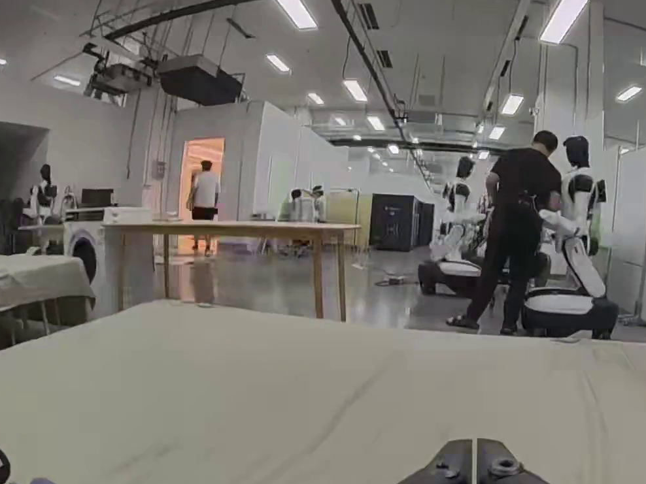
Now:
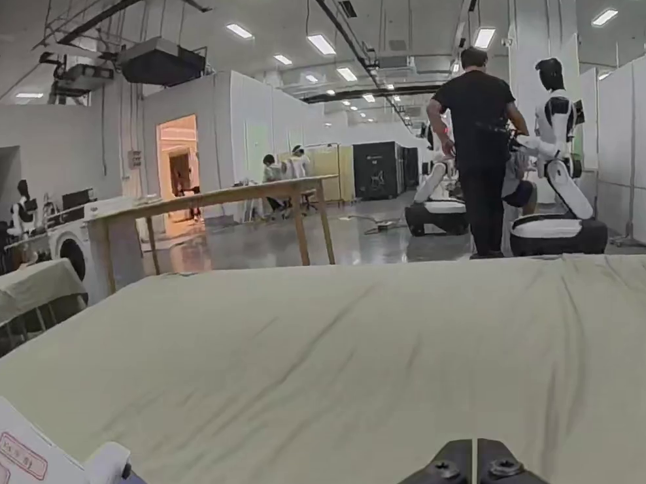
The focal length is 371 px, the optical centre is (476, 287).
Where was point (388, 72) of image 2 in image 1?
[416, 126]
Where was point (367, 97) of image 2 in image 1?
[392, 148]
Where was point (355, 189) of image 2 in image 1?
[369, 238]
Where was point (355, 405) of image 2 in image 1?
[367, 418]
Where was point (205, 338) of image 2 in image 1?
[207, 334]
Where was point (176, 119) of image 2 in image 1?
[206, 138]
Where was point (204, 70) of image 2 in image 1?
[239, 96]
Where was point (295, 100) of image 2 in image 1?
[321, 140]
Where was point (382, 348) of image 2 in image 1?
[398, 369]
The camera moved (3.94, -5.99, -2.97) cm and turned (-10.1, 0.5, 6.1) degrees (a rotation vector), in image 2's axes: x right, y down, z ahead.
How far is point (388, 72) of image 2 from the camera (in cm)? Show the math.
In image 1: (416, 126)
Lens distortion: too large to triangulate
Depth ~ 719.7 cm
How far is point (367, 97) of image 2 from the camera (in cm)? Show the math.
In image 1: (392, 148)
Lens distortion: too large to triangulate
Depth ~ 699.7 cm
